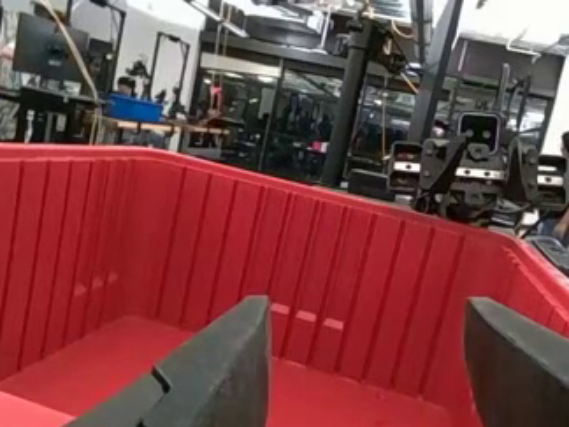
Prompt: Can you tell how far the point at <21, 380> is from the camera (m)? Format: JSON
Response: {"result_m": 0.497}

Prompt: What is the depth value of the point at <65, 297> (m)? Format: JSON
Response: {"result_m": 0.554}

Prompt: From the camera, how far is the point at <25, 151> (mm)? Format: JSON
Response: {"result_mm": 464}

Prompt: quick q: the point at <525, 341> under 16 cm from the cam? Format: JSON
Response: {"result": true}

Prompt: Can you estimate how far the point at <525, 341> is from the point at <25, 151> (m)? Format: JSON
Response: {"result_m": 0.456}

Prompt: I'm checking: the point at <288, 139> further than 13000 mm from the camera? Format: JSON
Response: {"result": false}

